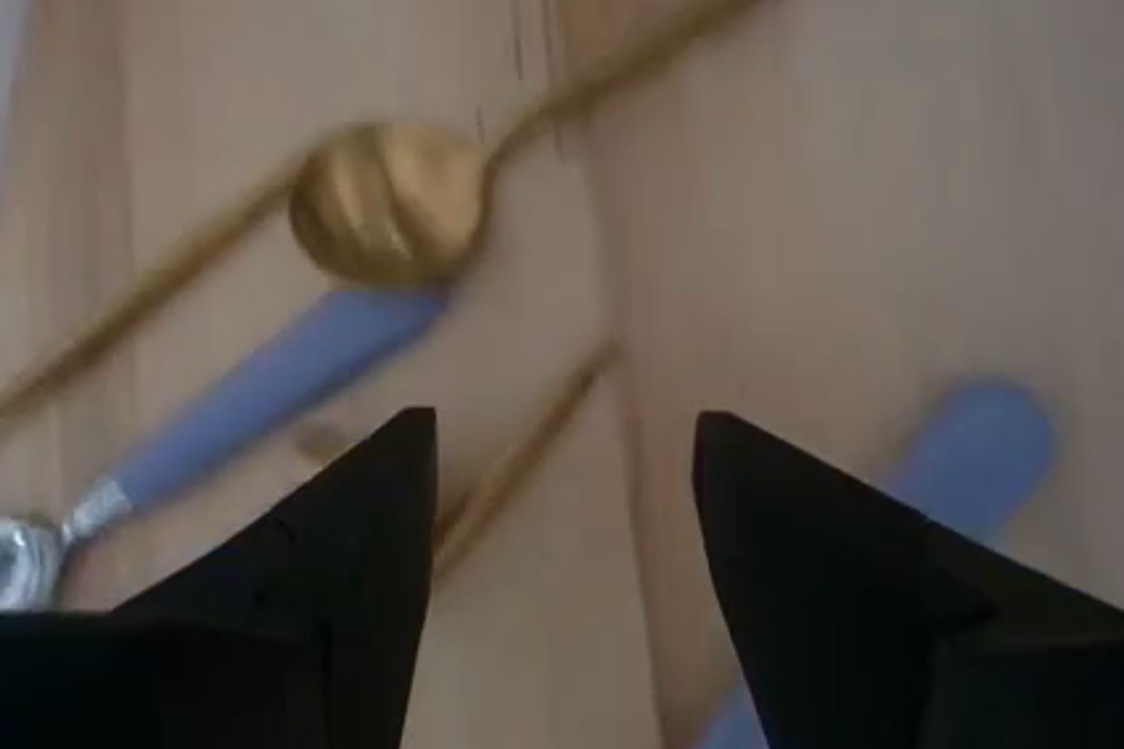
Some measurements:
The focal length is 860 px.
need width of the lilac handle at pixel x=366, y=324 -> Approximately 16 mm.
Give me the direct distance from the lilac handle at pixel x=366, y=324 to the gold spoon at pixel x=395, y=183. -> Approximately 31 mm.
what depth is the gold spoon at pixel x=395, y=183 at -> Approximately 171 mm.
